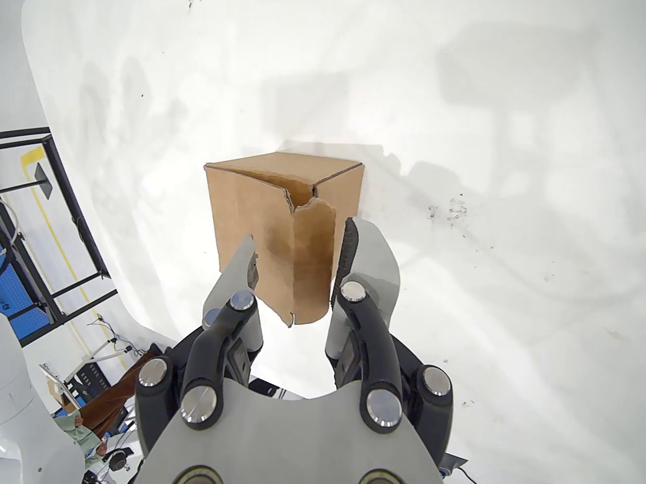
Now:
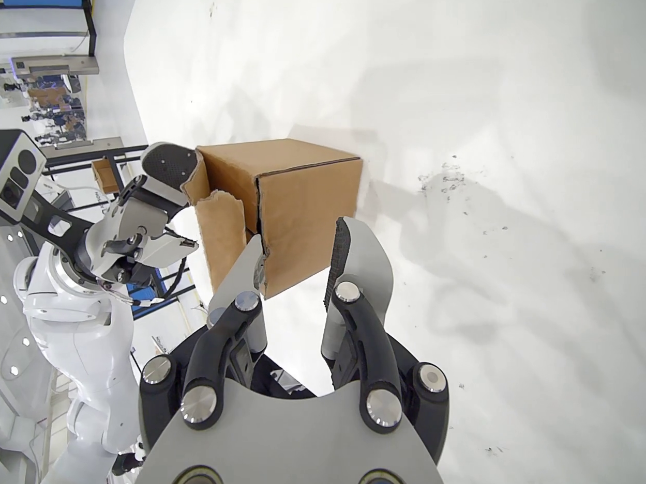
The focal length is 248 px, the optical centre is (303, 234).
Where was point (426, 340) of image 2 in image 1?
[419, 331]
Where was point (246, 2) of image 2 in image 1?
[248, 7]
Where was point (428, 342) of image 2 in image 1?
[421, 333]
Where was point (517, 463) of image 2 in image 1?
[486, 408]
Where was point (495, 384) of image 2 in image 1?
[472, 355]
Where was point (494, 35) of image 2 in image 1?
[504, 112]
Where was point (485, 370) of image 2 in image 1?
[466, 347]
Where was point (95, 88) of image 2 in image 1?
out of view
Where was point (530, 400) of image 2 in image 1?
[497, 362]
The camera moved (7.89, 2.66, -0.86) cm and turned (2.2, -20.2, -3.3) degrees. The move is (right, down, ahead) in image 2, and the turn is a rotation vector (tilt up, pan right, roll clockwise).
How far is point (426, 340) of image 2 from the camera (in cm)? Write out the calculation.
Same point in image 1: (419, 331)
Lens distortion: small
Corrected for the turn = (419, 331) rotated by (-2.2, 20.2, 3.3) degrees = (549, 383)
Disparity in x = 549 − 426 = 123 px
Pixels from centre = 549 − 303 = 246 px
Depth = (focal length × move right − pixels from centre × move ahead) ÷ disparity = (248 × 7.89 − 246 × (-0.86)) ÷ 123 = (1956.72 − (-211.56)) ÷ 123 = 2168.28 ÷ 123 = 17.6 cm
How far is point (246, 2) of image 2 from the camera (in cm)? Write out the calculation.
Same point in image 1: (248, 7)
Lens distortion: too large to triangulate
Depth by eye ≈ 19.3 cm
